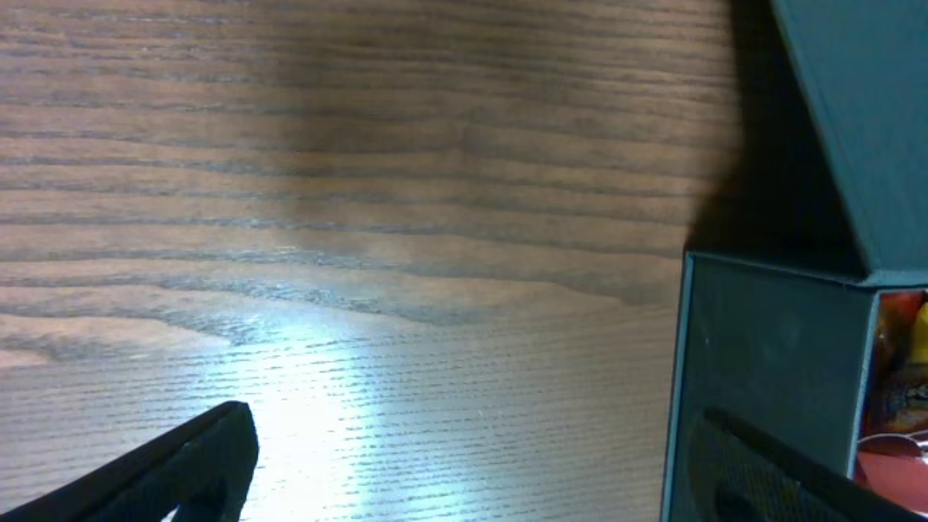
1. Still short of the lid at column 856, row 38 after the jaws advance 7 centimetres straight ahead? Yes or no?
yes
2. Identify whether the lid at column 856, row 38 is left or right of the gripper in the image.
I'd say right.
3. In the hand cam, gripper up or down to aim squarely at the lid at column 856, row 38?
The gripper should go up.
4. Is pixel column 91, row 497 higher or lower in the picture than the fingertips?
Pixel column 91, row 497 is lower in the picture.
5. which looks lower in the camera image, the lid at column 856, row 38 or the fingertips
In the camera image, the fingertips appear lower than the lid at column 856, row 38.
